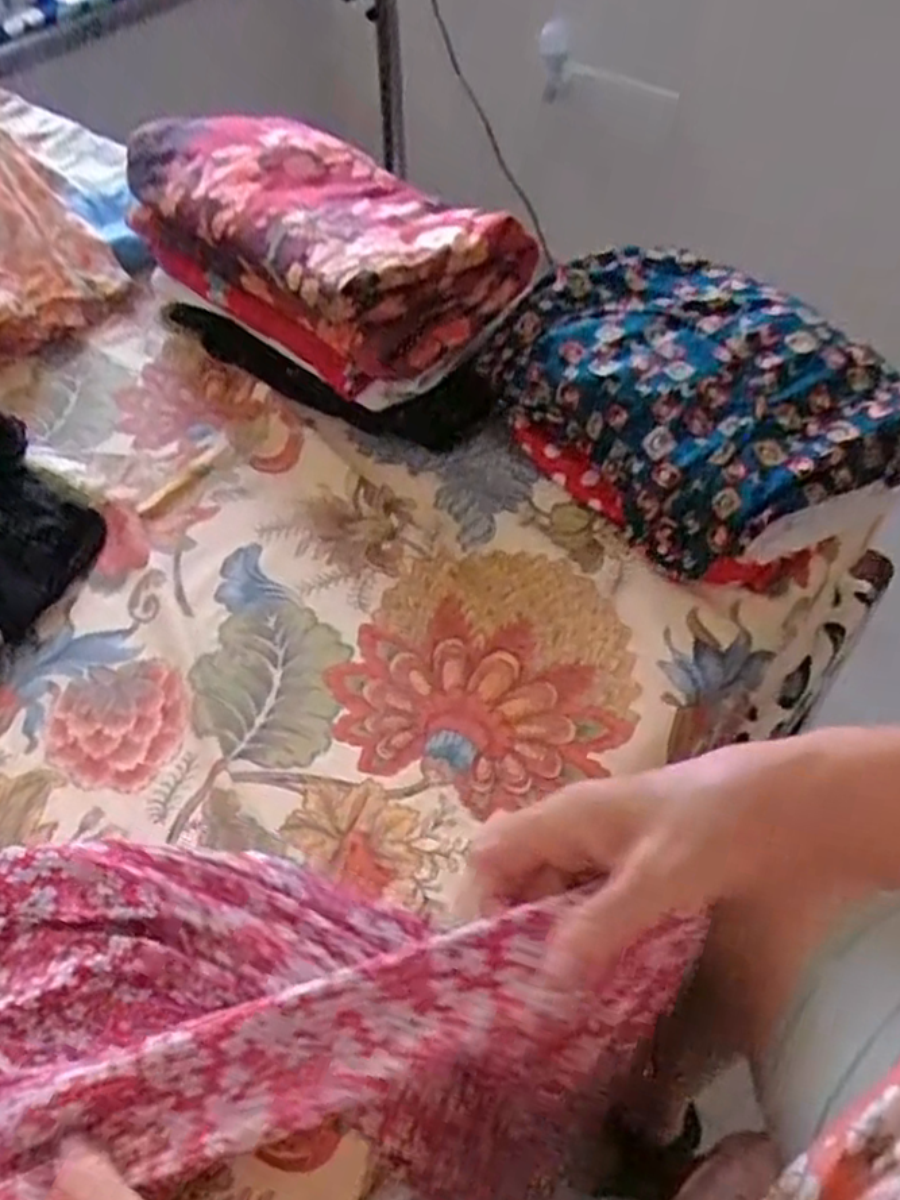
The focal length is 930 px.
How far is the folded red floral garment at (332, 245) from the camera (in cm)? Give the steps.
Edges: (129, 141), (505, 311)
Actual span ≈ 30.9 cm
Span in the image = √((505 − 129)² + (311 − 141)²) = 413 px
Depth = focal length × actual span ÷ span in the image = 930 × 30.9 ÷ 413 = 69.6 cm
